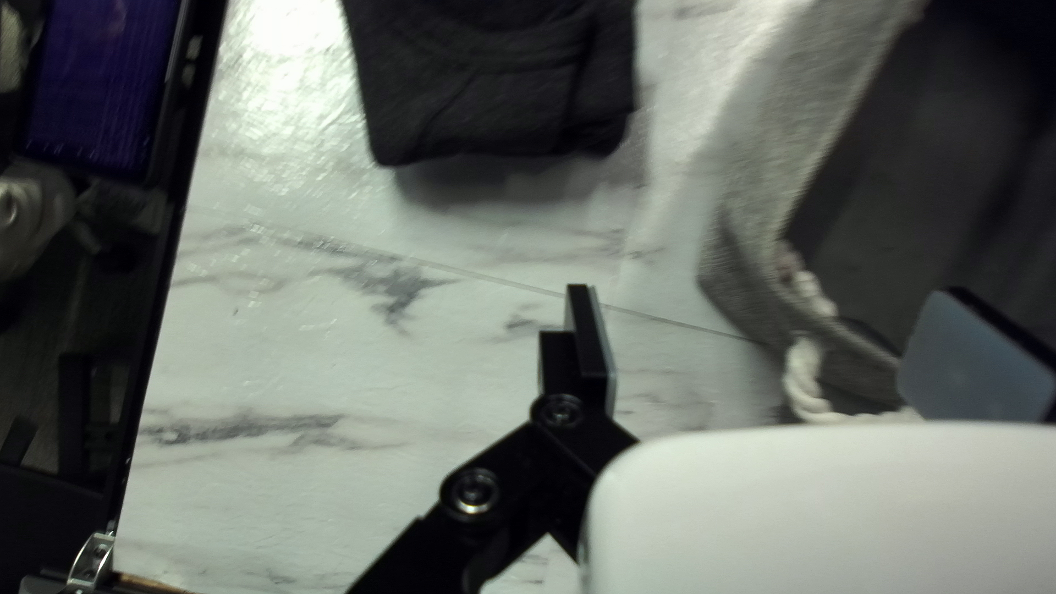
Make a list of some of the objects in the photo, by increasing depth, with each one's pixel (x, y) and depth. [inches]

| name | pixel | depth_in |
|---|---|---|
| gray fabric basket | [802, 95] | 13.2 |
| folded black cloth | [437, 78] | 13.7 |
| monitor with purple screen | [97, 89] | 15.9 |

